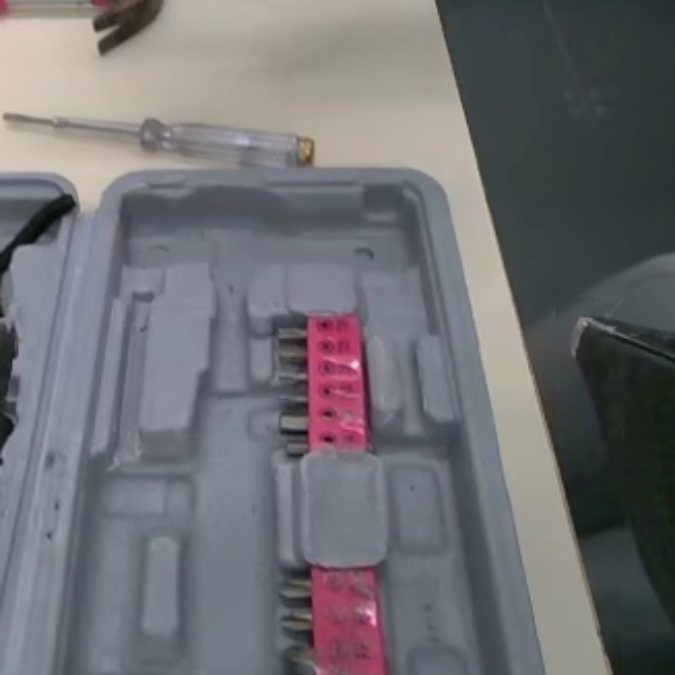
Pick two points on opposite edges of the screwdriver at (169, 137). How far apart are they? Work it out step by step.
Physical span ≈ 13.0 cm
Edge pixels: (4, 120), (312, 153)
Span in pixels = √((312 − 4)² + (153 − 120)²) = 310 px
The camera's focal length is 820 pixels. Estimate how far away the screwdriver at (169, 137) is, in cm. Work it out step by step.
Depth = focal length × physical span / span in pixels = 820 × 13.0 / 310 = 34.4 cm
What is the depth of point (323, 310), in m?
0.25
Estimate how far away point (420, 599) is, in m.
0.20
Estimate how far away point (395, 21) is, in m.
0.37
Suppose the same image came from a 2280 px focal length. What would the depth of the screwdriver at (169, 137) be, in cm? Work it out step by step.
Depth = focal length × physical span / span in pixels = 2280 × 13.0 / 310 = 95.6 cm
